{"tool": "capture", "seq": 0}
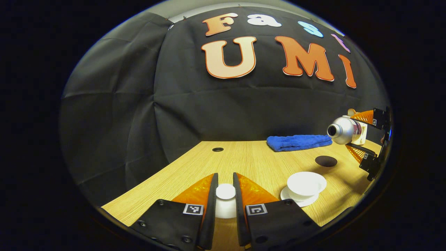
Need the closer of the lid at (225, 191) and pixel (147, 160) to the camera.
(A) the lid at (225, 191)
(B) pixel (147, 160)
(A) the lid at (225, 191)
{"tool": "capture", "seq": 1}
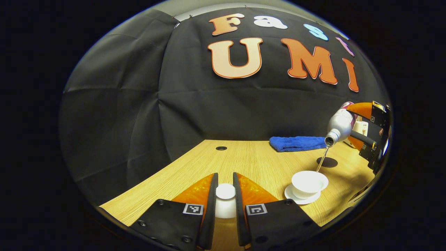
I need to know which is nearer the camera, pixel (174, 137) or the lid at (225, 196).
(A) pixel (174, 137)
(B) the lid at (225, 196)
(B) the lid at (225, 196)
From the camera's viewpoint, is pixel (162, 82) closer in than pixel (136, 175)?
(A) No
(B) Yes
(A) No
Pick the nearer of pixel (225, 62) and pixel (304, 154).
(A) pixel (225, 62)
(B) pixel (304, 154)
(B) pixel (304, 154)
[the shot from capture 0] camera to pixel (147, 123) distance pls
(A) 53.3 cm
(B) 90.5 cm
(A) 53.3 cm
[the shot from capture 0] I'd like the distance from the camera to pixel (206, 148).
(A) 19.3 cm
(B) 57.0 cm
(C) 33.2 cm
(B) 57.0 cm
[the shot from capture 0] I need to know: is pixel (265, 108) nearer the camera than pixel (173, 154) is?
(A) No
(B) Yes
(B) Yes
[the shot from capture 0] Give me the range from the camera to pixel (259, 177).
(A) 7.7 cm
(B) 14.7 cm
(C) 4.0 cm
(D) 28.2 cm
(D) 28.2 cm
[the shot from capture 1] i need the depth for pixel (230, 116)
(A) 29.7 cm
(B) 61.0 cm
(B) 61.0 cm
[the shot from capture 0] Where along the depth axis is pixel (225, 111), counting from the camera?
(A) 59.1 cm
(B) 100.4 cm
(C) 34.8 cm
(A) 59.1 cm
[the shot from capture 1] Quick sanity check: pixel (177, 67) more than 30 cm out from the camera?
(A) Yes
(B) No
(A) Yes
